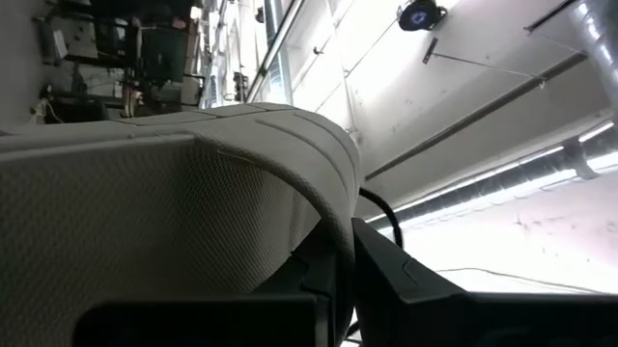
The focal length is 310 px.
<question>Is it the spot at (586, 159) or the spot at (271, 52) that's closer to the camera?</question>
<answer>Closer: the spot at (586, 159)</answer>
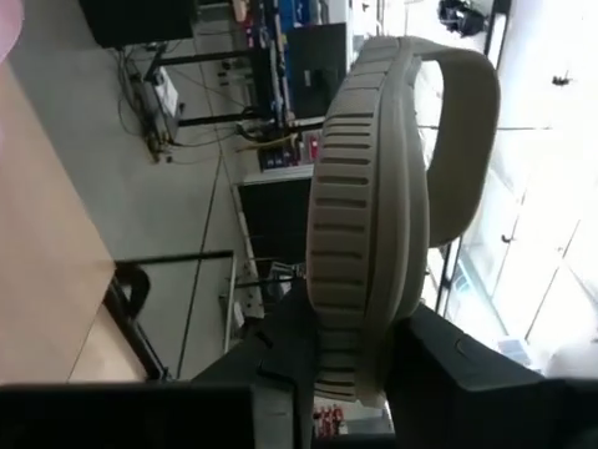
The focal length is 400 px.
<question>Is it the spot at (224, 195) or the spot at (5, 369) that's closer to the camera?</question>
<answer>Closer: the spot at (5, 369)</answer>
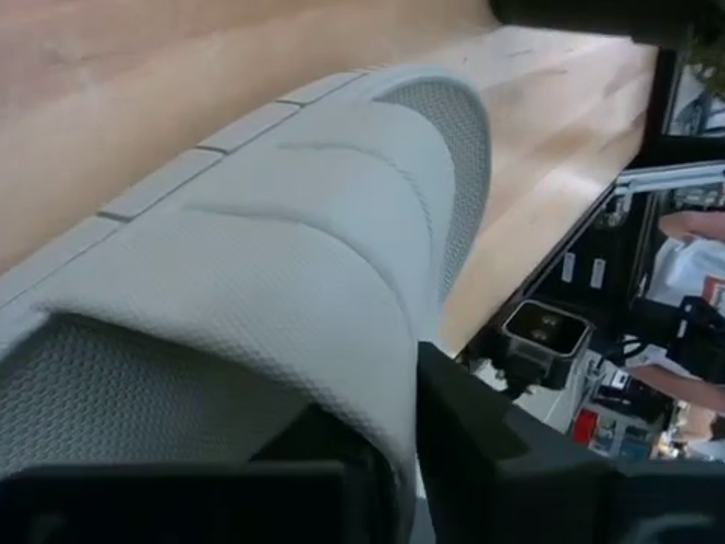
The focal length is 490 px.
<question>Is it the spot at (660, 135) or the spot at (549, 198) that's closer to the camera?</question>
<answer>Closer: the spot at (549, 198)</answer>
